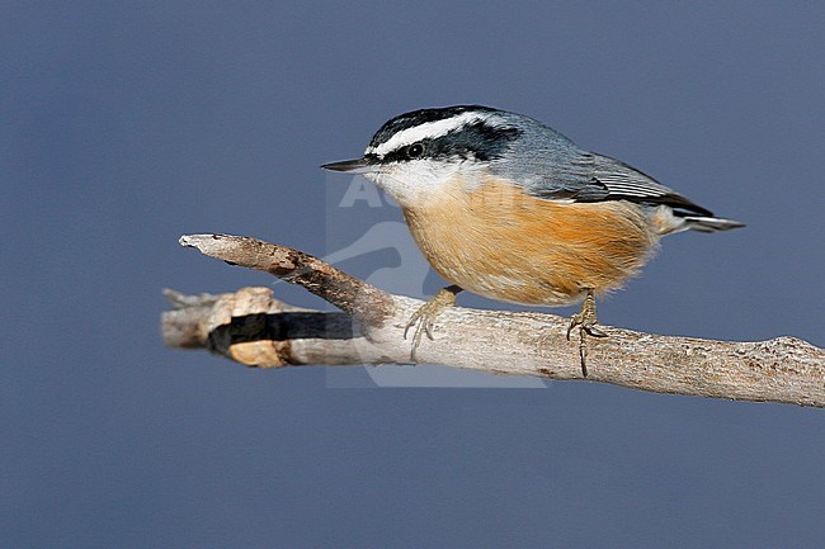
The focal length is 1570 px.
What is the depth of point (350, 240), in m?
0.422
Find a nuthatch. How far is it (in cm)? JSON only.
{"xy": [521, 208], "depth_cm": 39.9}
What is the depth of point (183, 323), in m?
0.472
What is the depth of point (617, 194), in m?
0.420
